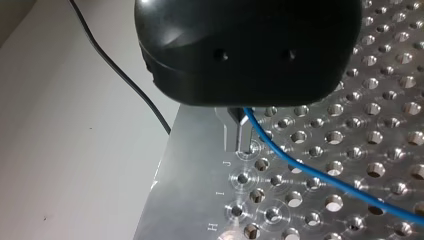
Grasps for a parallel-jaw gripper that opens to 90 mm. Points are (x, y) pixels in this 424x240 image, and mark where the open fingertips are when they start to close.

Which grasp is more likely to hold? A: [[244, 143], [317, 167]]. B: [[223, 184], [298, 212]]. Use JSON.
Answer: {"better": "A", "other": "misses"}

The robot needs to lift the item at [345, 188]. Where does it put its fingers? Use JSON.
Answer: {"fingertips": [[269, 188], [288, 134]]}

